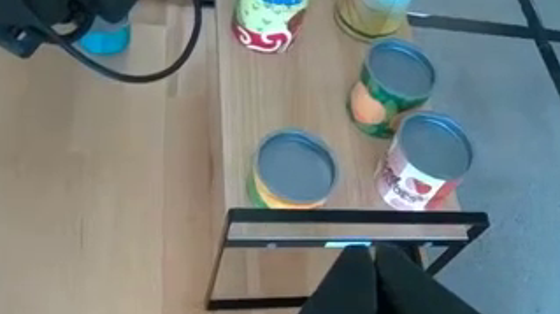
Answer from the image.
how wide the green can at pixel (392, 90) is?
5.5 cm

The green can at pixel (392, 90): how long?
8.5 cm

